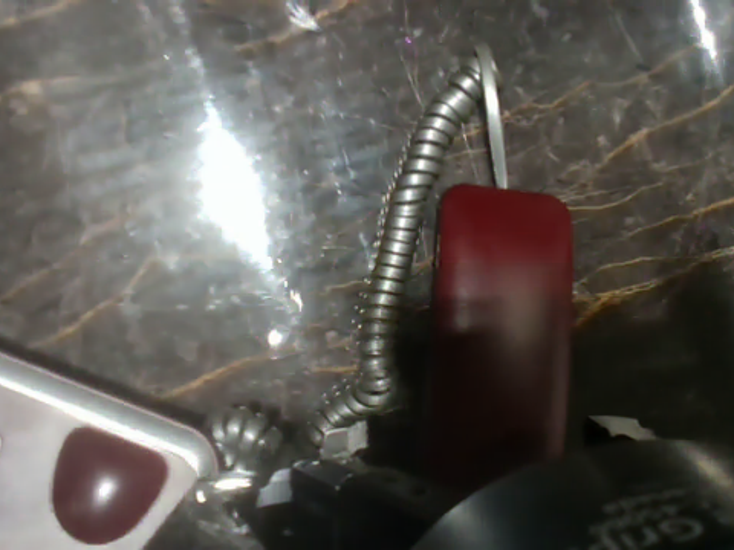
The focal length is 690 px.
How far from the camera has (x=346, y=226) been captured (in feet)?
0.858

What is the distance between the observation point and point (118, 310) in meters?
0.254

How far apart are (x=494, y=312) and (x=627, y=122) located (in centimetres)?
9.8

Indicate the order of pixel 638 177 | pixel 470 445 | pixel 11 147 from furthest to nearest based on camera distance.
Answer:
pixel 638 177, pixel 11 147, pixel 470 445

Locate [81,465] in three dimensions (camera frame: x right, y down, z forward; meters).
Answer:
(-0.092, 0.062, 0.223)

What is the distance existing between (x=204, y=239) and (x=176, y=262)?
1.3 centimetres

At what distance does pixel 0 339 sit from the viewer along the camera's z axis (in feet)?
0.823

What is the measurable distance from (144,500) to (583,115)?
21.1 centimetres

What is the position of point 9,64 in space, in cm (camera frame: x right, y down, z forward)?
(-12.9, -7.6, 25.0)

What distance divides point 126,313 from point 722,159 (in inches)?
9.27

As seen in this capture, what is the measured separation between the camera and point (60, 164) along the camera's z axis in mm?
252

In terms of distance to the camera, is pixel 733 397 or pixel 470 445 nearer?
pixel 470 445

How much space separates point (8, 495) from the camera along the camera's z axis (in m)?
0.219

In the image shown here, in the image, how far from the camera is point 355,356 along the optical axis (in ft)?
0.860

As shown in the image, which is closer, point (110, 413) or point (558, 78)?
point (110, 413)

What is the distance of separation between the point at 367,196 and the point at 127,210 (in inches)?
3.51

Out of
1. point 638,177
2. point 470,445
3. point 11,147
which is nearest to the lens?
point 470,445

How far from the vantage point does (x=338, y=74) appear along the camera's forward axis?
0.856 ft

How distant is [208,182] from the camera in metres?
0.257

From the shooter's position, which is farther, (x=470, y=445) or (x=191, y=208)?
(x=191, y=208)

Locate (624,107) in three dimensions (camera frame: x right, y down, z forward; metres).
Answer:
(0.099, -0.065, 0.270)

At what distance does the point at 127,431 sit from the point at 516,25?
0.204 meters

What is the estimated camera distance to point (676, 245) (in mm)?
273
